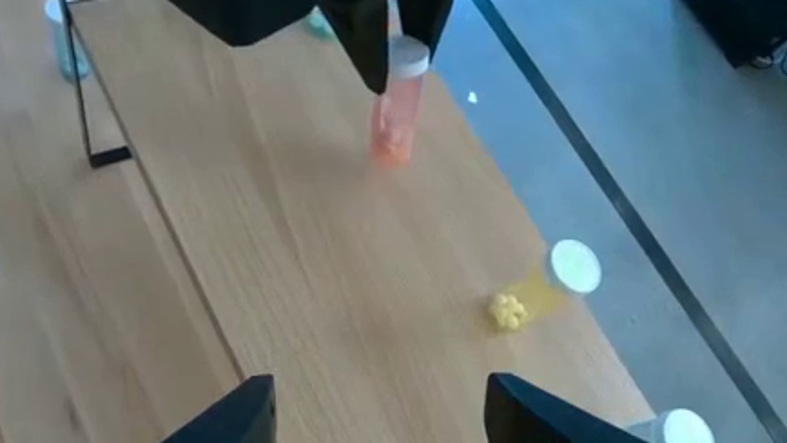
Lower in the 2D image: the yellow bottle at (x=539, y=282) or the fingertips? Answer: The fingertips
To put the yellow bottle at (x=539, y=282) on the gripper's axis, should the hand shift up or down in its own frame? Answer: Down
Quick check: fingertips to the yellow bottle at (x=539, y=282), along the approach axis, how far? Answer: 17.2 cm
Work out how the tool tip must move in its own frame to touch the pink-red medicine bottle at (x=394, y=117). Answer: 2.1 cm to the right / 3.6 cm up / 22.4 cm forward
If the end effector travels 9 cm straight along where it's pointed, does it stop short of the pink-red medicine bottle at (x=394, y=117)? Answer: Yes
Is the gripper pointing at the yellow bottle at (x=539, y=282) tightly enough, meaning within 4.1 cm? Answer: No
